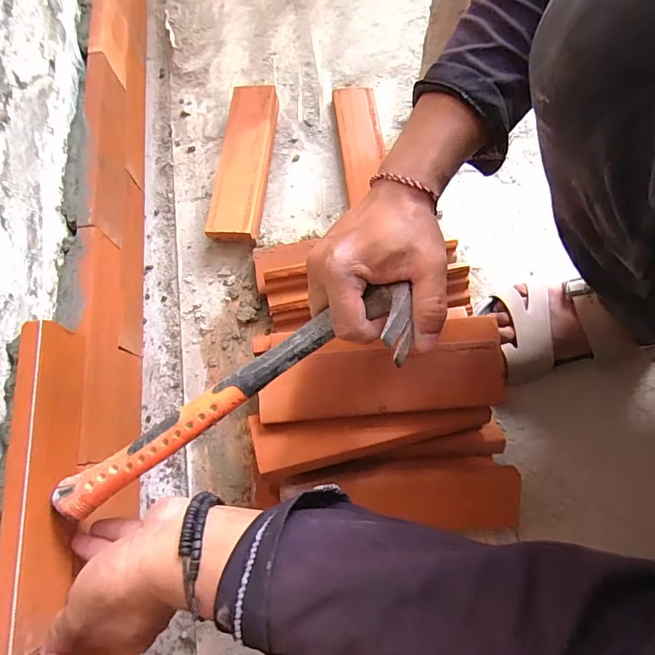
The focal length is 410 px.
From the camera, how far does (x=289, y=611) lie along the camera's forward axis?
220 mm

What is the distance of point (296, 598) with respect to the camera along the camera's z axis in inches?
8.73

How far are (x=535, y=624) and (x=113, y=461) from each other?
281mm

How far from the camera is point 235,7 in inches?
24.83

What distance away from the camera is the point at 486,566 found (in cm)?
21.7

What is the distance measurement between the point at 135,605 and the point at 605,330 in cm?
46.9

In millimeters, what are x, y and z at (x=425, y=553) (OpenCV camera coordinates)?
(53, 122, 231)

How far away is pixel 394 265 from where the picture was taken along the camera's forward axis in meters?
0.268

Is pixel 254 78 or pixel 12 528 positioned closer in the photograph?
pixel 12 528

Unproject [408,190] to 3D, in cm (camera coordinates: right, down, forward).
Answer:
(5.5, -9.3, 27.9)

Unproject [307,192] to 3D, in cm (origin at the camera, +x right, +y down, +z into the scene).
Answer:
(-2.8, -18.5, 55.4)

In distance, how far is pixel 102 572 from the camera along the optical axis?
0.243 meters

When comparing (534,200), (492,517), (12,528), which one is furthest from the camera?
(534,200)

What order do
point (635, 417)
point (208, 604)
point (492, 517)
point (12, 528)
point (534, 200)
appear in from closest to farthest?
point (208, 604) < point (12, 528) < point (492, 517) < point (635, 417) < point (534, 200)

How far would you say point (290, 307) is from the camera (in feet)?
1.507

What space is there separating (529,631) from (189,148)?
23.94 inches

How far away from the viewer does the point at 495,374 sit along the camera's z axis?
0.398m

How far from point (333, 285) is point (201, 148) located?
1.351ft

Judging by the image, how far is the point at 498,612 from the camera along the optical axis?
204mm

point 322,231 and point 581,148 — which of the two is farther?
point 322,231

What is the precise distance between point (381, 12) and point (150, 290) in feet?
1.815

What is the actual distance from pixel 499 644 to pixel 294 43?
2.369 feet

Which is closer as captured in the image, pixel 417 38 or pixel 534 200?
pixel 534 200
